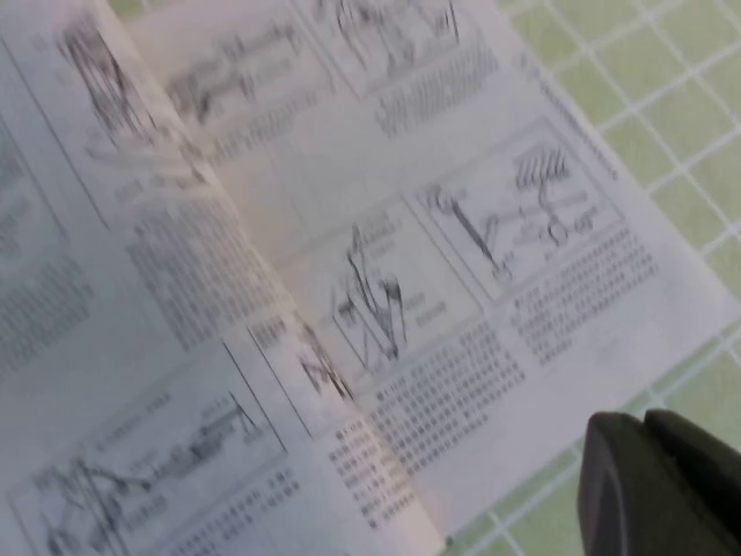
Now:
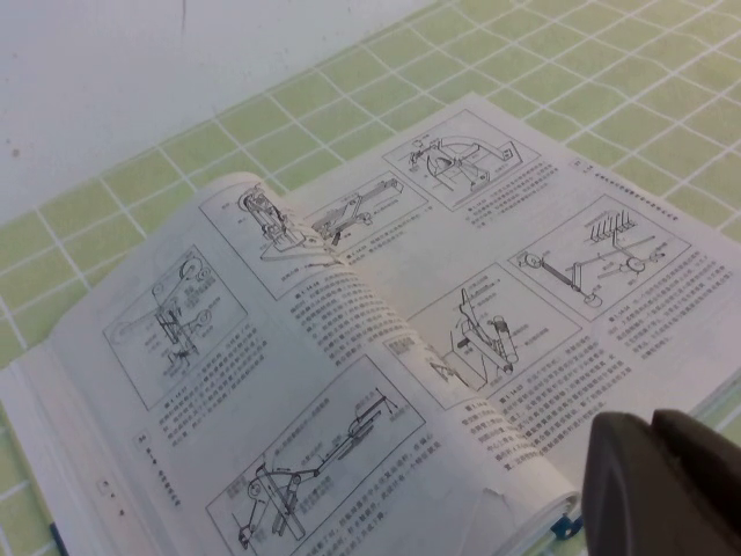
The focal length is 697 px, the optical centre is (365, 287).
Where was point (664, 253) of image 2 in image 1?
[592, 223]
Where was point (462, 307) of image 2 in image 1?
[351, 255]
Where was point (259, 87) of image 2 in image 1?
out of view
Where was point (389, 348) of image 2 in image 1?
[254, 336]
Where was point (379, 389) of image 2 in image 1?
[234, 395]
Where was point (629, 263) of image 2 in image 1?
[551, 229]
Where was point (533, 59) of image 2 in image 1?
out of view
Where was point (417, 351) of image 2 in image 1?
[288, 343]
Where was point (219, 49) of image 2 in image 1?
out of view
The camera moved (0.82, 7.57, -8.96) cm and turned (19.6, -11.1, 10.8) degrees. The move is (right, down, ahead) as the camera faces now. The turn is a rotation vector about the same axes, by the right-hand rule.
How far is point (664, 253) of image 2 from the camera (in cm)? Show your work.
Match in image 1: (592, 223)
Lens distortion: small
With the camera's turn undone = (592, 223) rotated by (-19.6, 11.1, -10.8) degrees = (765, 409)
Parallax in y = 409 - 253 = 156 px
Pixels from centre = 409 - 287 = 122 px
Depth = (focal length · move down - pixels from centre · move ahead) / parallax = (697 · 7.57 - 122 · (-8.96)) / 156 = (5276.29 - (-1093.12)) / 156 = 6369.41 / 156 = 40.8 cm
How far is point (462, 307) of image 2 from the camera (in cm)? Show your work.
Match in image 1: (351, 255)
Lens distortion: small
With the camera's turn undone = (351, 255) rotated by (-19.6, 11.1, -10.8) degrees = (508, 490)
Parallax in y = 490 - 307 = 183 px
Pixels from centre = 490 - 287 = 203 px
Depth = (focal length · move down - pixels from centre · move ahead) / parallax = (697 · 7.57 - 203 · (-8.96)) / 183 = (5276.29 - (-1818.88)) / 183 = 7095.17 / 183 = 38.8 cm
